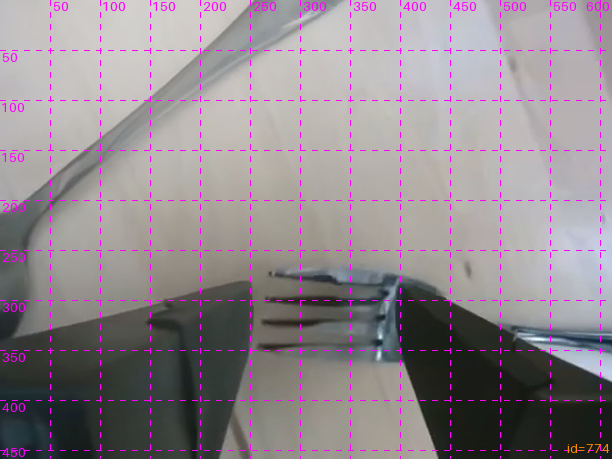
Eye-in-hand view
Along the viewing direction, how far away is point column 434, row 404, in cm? 8.7 centimetres
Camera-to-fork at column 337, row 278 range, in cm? 11.4 centimetres
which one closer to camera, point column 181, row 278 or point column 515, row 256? Point column 181, row 278
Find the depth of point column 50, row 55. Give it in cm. 9.0 centimetres
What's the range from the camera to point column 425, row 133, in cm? 13.1 centimetres
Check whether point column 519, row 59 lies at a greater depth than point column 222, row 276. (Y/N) Y
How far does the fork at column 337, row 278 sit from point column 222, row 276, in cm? 3.2 centimetres
